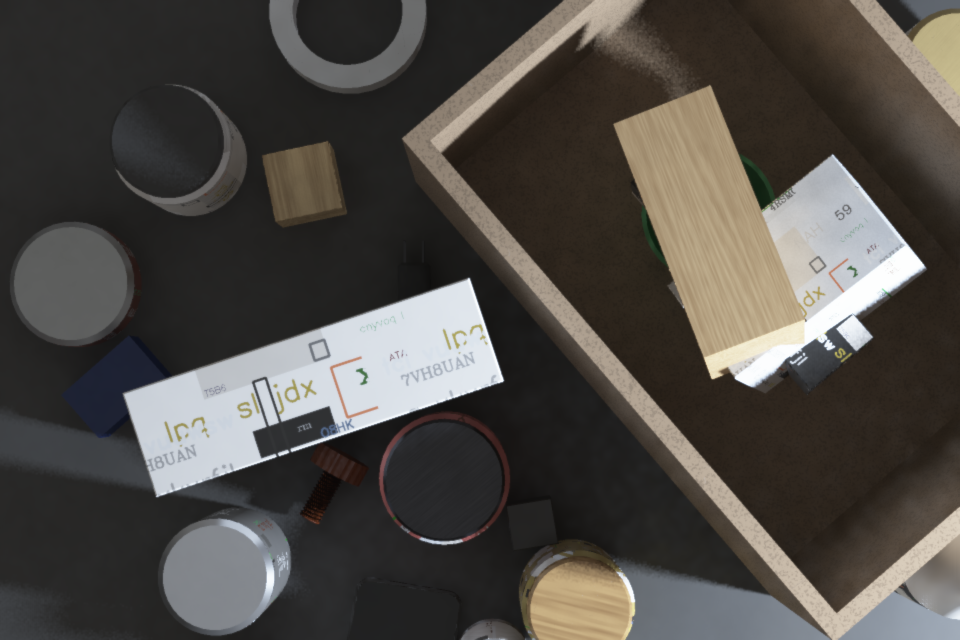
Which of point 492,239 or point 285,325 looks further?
point 285,325

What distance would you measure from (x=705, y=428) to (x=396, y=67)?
0.329 m

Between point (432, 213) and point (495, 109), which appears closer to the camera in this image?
point (495, 109)

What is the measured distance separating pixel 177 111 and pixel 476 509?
0.318 metres

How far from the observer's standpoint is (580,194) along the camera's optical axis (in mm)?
1238

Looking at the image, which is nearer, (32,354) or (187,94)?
(187,94)

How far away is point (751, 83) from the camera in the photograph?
48.86 inches

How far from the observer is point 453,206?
1.076 meters

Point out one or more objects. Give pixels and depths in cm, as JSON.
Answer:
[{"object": "bolt", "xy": [331, 478], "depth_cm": 121.0}, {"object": "block", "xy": [110, 383], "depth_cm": 120.3}]

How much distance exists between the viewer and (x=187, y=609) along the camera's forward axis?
1122 mm

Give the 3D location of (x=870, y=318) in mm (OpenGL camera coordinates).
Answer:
(272, 1, -1235)

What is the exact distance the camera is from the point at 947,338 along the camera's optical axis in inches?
48.61

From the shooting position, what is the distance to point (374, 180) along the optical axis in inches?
48.89

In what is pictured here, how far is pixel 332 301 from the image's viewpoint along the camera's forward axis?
1239mm

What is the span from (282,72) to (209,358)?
0.207 meters

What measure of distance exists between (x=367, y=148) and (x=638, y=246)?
20.2cm

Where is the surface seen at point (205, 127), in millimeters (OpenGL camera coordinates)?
(-176, 123, -1135)

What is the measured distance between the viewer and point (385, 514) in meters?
1.234
